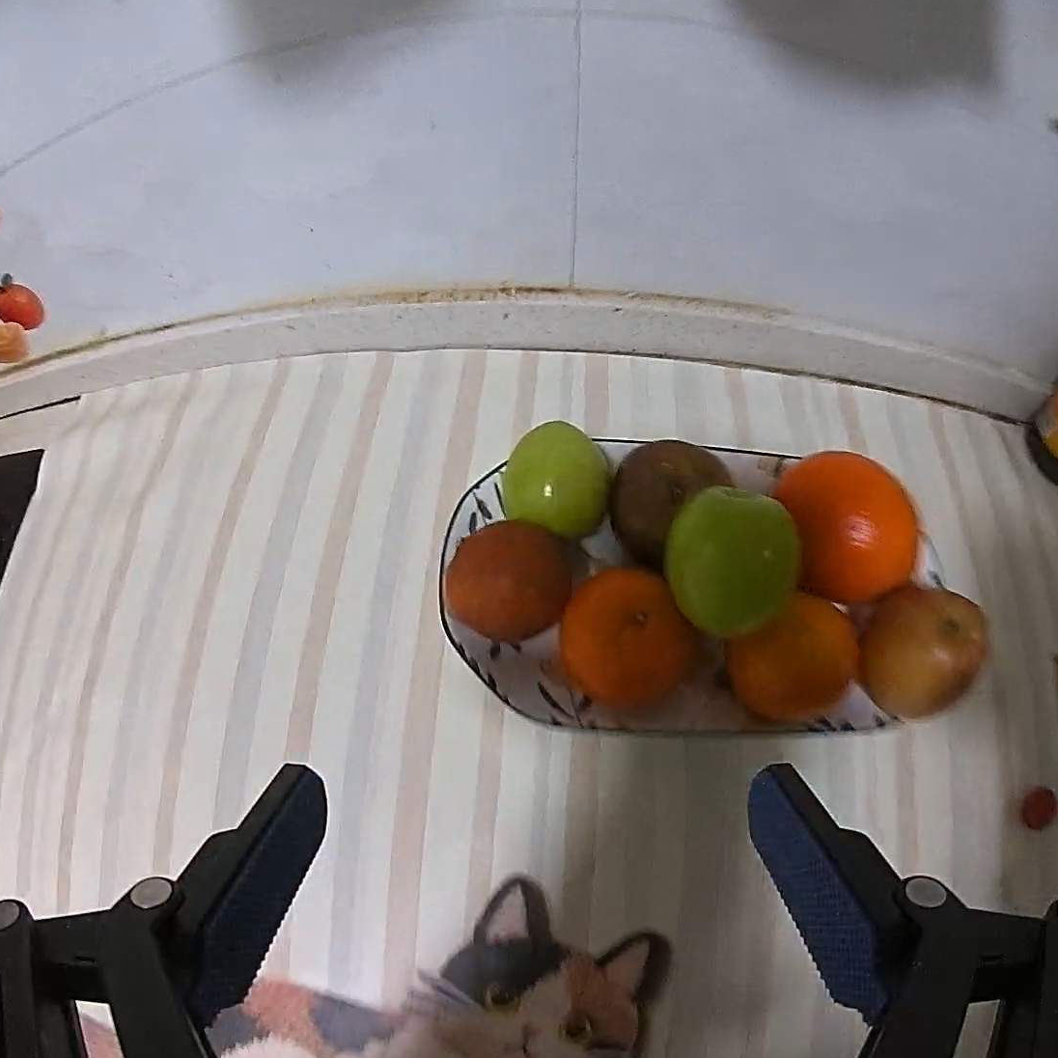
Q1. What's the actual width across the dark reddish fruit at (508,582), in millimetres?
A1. 53 mm

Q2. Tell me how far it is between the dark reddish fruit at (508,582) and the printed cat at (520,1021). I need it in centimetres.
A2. 20.6 cm

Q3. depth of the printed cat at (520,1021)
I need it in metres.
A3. 0.228 m

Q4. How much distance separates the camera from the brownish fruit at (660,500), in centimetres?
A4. 25.7 cm

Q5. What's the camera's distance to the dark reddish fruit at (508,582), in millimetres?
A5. 248 mm

